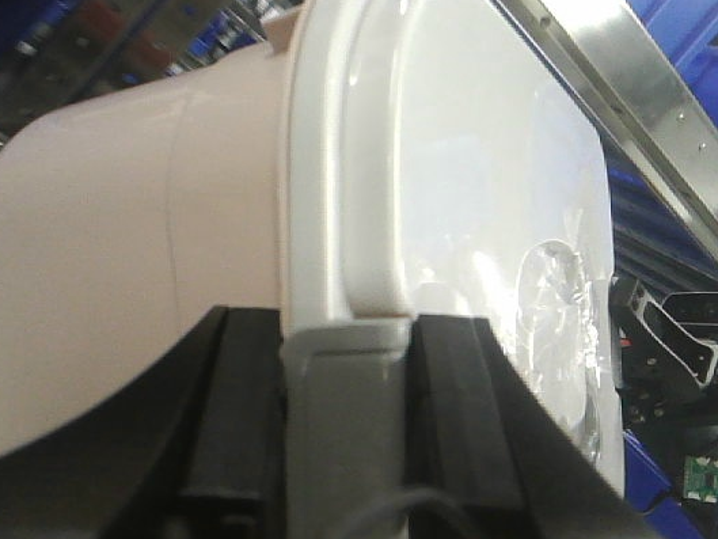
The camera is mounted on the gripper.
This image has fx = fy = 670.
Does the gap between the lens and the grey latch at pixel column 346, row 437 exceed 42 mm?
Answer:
Yes.
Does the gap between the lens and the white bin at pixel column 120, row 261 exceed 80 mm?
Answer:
Yes.
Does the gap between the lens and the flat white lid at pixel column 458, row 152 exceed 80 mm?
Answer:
Yes.
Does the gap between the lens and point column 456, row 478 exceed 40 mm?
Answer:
Yes.
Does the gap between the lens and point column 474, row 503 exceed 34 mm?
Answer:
Yes.
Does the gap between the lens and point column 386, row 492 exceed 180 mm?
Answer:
No.
